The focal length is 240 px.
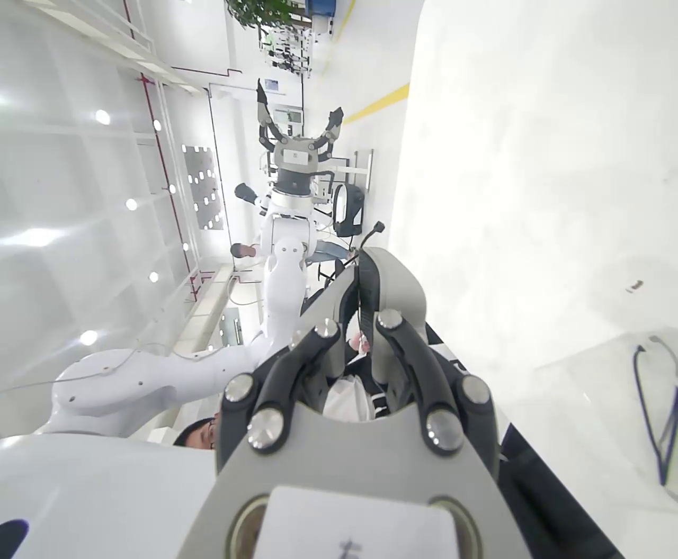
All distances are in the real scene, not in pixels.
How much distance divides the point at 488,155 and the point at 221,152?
721.0 centimetres

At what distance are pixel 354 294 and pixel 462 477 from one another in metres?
0.071

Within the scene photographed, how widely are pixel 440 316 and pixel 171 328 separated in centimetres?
694.3

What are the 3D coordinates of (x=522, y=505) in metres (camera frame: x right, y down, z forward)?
(0.323, 0.483, 0.465)

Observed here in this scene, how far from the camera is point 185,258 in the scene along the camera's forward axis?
6163 millimetres

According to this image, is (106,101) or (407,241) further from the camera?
(106,101)

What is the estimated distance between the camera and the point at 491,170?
1.006ft

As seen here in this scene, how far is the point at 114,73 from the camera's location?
14.305ft

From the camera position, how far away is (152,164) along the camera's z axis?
205.02 inches

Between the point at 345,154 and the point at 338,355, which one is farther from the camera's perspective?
the point at 345,154

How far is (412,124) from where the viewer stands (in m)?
0.500

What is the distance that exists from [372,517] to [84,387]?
518 mm

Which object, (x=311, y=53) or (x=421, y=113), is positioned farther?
(x=311, y=53)

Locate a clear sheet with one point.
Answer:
(592, 381)

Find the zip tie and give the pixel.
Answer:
(645, 409)

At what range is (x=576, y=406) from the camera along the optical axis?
0.711 feet

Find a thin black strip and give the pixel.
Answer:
(376, 227)

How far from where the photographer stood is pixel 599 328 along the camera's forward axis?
0.660ft

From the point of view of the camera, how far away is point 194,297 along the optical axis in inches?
251.77

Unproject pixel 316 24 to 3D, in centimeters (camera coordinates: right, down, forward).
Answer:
(-77.7, -427.2, 425.2)
